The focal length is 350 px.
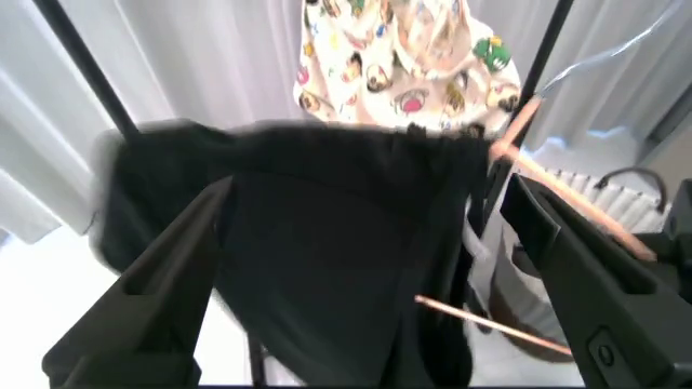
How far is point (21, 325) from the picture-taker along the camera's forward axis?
1164mm

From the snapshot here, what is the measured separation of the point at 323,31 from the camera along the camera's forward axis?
2.016 feet

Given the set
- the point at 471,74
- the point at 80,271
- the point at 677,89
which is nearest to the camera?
the point at 471,74

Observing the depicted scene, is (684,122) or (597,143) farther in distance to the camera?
(597,143)

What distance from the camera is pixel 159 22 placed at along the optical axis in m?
1.004

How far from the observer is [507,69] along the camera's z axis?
40.9cm

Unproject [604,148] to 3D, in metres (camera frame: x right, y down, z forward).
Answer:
(1.256, -0.232, 1.660)

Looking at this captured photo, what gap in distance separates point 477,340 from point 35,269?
1.597 m

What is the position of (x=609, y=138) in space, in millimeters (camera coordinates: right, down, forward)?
(1312, -286, 1705)

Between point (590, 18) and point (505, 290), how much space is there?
1.050 metres

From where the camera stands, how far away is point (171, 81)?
1129mm

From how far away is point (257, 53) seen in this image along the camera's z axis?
1.152 metres

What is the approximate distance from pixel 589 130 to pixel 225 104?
5.650 ft

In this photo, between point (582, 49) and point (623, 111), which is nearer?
point (582, 49)

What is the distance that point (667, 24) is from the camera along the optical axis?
136.1 centimetres

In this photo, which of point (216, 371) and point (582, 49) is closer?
point (216, 371)

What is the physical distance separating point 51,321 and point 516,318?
1.494m

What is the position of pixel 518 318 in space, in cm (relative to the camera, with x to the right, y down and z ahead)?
(50.0, 34.7, 99.1)

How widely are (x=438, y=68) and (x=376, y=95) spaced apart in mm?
126

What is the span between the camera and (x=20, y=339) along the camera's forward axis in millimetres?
1136

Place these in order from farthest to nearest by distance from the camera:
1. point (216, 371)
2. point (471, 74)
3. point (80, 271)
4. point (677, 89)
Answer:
point (677, 89)
point (80, 271)
point (216, 371)
point (471, 74)

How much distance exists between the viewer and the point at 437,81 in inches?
19.35

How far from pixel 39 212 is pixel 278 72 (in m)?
1.047
